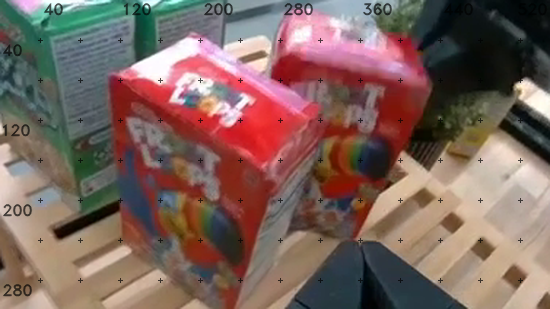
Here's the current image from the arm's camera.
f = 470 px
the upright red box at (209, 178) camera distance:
0.177 metres
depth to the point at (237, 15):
2.435 metres
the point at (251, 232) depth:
0.184 metres
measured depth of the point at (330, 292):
0.075 metres
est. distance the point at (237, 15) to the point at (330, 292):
2.473 metres
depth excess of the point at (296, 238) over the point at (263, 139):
0.121 metres
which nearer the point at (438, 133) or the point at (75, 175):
the point at (75, 175)
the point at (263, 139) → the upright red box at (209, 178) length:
0.027 metres
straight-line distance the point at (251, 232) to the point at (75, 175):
0.113 metres
